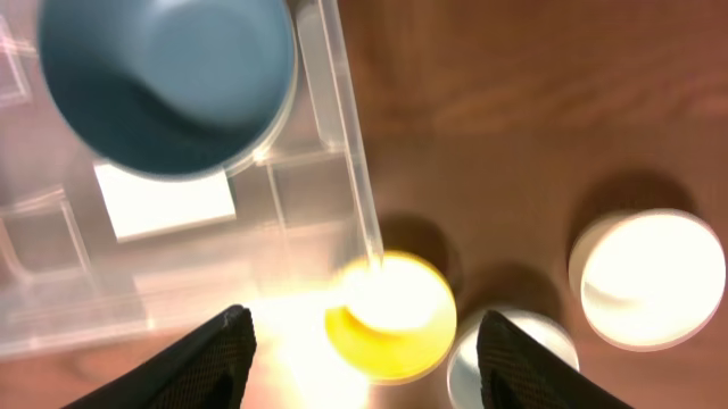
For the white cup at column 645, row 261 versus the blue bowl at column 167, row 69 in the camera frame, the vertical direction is down.
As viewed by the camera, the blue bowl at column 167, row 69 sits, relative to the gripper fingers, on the left.
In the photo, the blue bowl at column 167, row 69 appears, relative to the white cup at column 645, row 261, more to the left.
